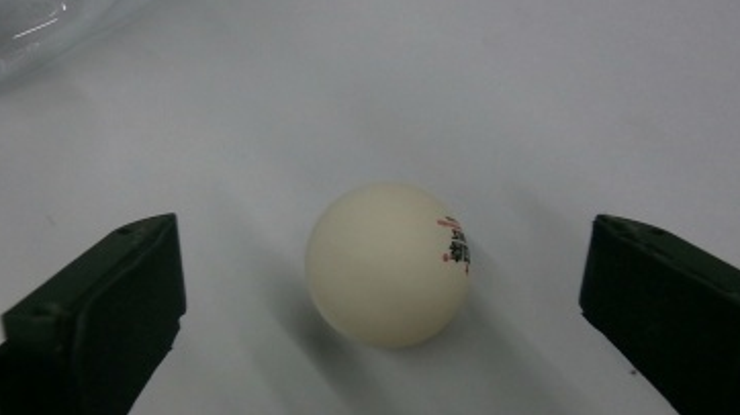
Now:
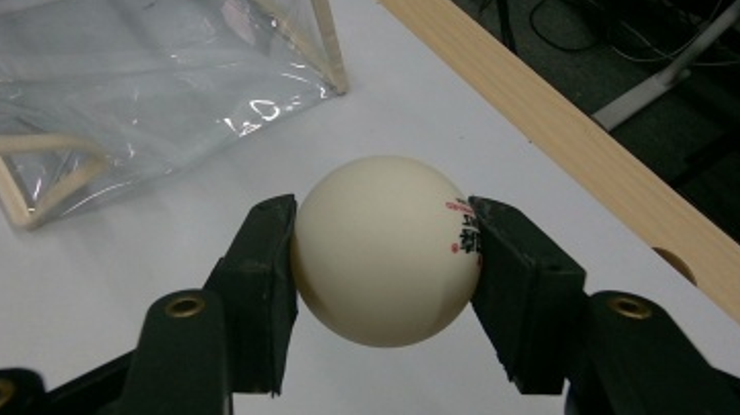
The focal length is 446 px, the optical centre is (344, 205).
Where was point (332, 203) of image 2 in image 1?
moved
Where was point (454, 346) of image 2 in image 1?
hidden
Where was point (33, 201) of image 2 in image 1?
out of view
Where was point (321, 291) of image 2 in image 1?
moved
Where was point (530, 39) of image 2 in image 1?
out of view
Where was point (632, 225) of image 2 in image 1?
out of view
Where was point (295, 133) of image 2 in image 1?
out of view
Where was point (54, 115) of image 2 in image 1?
out of view
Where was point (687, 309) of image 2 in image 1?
out of view
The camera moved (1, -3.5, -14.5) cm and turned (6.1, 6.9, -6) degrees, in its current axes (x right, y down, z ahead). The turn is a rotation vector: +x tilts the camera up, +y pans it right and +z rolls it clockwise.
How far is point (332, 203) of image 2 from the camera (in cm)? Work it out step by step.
Same point in image 1: it moved, so can't triangulate
Depth by eye ≈ 8.8 cm
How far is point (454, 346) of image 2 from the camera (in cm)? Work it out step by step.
Same point in image 1: hidden, so can't triangulate
Depth by eye ≈ 27.2 cm
